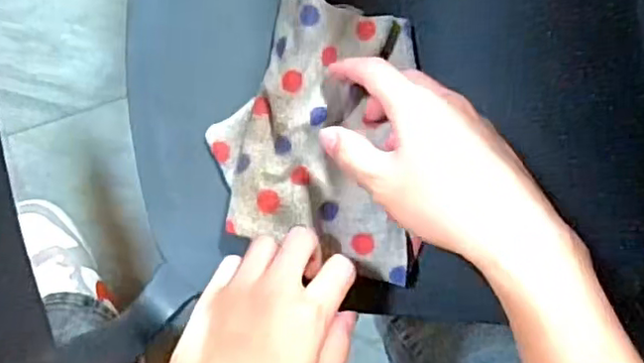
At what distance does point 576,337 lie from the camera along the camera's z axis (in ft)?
0.863

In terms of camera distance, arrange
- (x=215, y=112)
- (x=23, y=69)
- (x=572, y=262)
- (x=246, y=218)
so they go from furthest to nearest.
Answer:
1. (x=23, y=69)
2. (x=215, y=112)
3. (x=246, y=218)
4. (x=572, y=262)

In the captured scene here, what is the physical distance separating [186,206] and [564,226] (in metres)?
0.228

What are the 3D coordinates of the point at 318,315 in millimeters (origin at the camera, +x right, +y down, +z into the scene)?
(-2, 68, 320)

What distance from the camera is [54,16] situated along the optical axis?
0.793 metres

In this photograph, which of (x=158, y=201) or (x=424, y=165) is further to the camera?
(x=158, y=201)

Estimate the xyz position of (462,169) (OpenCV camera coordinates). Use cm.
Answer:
(6.5, -0.6, 28.9)

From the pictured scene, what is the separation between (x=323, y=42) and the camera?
378 mm

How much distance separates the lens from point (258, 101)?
39.3cm

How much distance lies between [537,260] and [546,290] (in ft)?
0.042

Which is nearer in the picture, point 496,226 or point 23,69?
point 496,226

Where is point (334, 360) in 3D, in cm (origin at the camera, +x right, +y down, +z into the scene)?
(0.7, 9.6, 34.3)

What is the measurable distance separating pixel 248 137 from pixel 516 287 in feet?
0.625

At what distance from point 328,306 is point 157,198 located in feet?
0.456

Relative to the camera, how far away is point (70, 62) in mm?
797

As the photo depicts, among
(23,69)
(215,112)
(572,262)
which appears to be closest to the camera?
(572,262)

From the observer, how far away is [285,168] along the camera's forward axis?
1.242 ft

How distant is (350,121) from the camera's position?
0.409m

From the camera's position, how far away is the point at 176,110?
404 mm

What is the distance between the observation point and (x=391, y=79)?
0.325 metres

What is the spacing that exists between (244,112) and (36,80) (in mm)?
496

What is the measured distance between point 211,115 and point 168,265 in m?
0.098
